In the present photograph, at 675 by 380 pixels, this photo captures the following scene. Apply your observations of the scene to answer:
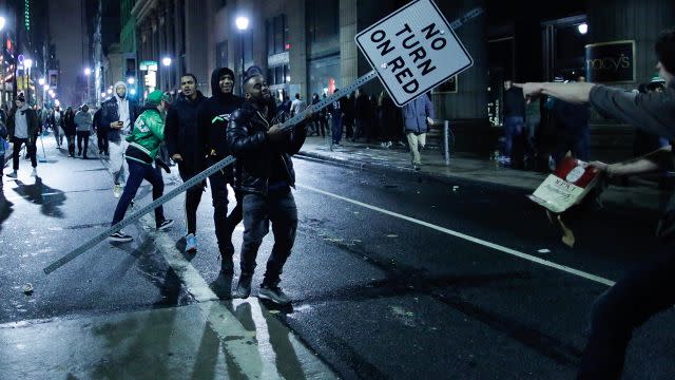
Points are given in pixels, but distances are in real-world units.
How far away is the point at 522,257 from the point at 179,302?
3607mm

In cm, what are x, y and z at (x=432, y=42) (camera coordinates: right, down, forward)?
(70, -108, 545)

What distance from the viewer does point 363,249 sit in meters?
8.11

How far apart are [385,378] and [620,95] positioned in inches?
84.1

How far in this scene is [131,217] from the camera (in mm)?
5379

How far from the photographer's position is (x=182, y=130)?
7.85 m

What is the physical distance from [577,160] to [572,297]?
2775 millimetres

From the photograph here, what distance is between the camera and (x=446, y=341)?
495 centimetres

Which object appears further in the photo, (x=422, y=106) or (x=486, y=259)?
(x=422, y=106)

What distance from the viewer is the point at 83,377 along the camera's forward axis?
4.31m

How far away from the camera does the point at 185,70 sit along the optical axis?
6831cm

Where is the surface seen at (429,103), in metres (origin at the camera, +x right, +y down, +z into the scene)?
(2.12, -1.97, 16.98)

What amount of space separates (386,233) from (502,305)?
11.2 feet

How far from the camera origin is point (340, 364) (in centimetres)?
451

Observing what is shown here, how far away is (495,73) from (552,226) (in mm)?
14880

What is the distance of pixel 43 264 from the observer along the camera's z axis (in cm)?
765

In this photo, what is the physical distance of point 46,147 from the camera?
34.5 m

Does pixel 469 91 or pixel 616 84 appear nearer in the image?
pixel 616 84

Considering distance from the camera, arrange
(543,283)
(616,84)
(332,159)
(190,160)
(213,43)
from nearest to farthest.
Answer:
(543,283), (190,160), (616,84), (332,159), (213,43)

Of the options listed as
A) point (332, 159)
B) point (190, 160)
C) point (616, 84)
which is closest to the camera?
point (190, 160)

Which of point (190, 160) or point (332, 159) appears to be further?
point (332, 159)

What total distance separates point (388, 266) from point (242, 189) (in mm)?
2098

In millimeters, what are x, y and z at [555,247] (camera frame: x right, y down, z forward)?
(2393, 632, 8133)
